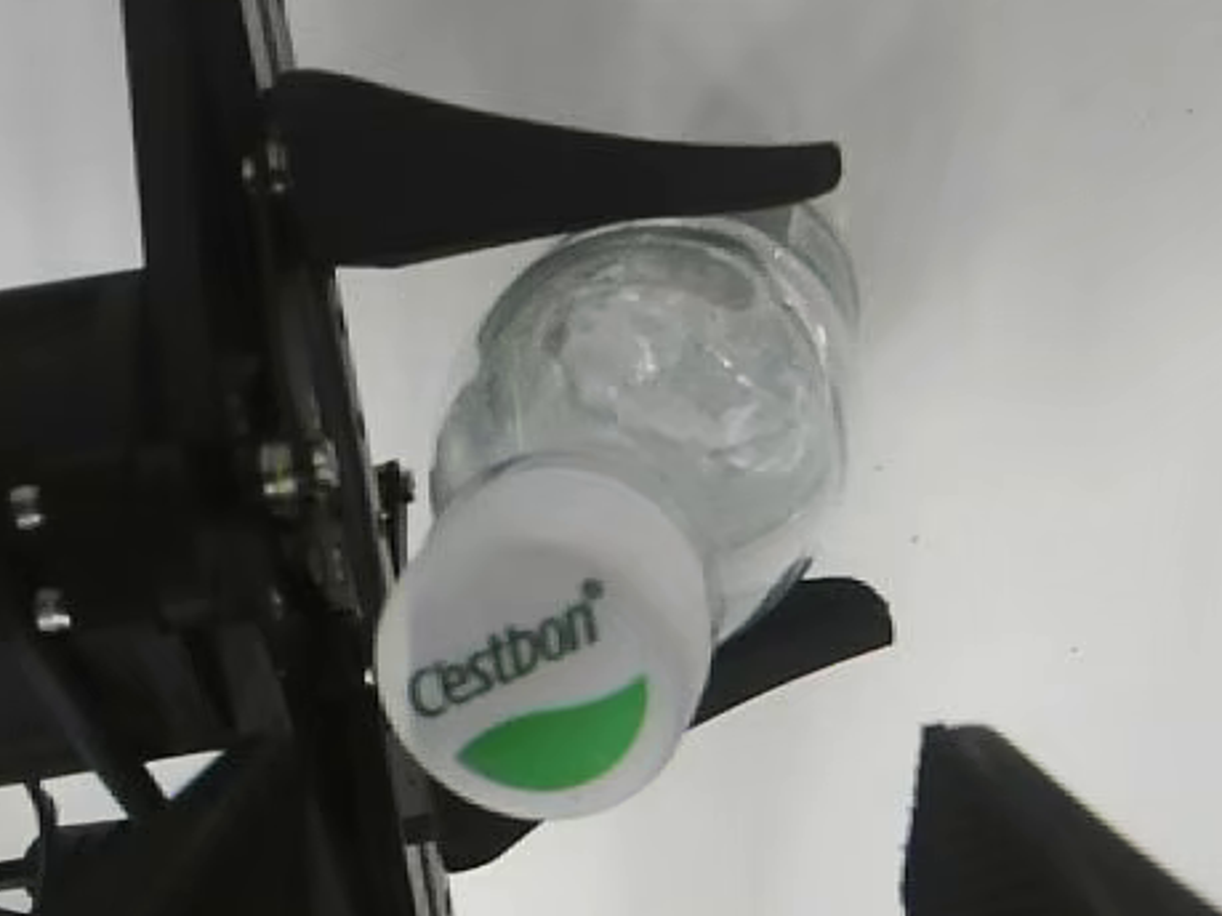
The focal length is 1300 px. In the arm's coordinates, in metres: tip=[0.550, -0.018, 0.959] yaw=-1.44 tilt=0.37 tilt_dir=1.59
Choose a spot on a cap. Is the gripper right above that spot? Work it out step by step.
Cap: pixel (544, 675)
Spot straight below the gripper: (633, 791)
Error right in the image ≈ -0.007 m
Error up in the image ≈ 0.012 m
Image right, in the arm's axes = (cos(yaw), sin(yaw)) = (cos(-1.44), sin(-1.44)) = (0.130, -0.991)
Image up, in the arm's axes = (-sin(yaw), cos(yaw)) = (0.991, 0.130)
Move = error right × image right + error up × image up = -0.007 × (0.130, -0.991) + 0.012 × (0.991, 0.130) = (0.011, 0.008) m
Target = tip + move = (0.550, -0.018) + (0.011, 0.008) = (0.561, -0.010) m
Distance to move = √(0.011² + 0.008²) = 0.014 m
Lined up (within 0.02 m)? 0.014 < 0.02, so yes
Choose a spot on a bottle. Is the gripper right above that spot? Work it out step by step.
Bottle: pixel (672, 390)
Spot straight below the gripper: (633, 791)
Error right in the image ≈ -0.014 m, after correcting for the viewing angle (in raw pixels, the point is right of the landing spot)
Error up in the image ≈ 0.024 m
Image right, in the arm's axes = (cos(yaw), sin(yaw)) = (cos(-1.44), sin(-1.44)) = (0.130, -0.991)
Image up, in the arm's axes = (-sin(yaw), cos(yaw)) = (0.991, 0.130)
Move = error right × image right + error up × image up = -0.014 × (0.130, -0.991) + 0.024 × (0.991, 0.130) = (0.022, 0.017) m
Target = tip + move = (0.550, -0.018) + (0.022, 0.017) = (0.572, -0.001) m
Distance to move = √(0.022² + 0.017²) = 0.028 m
Lined up (within 0.02 m)? 0.028 ≥ 0.02, so no
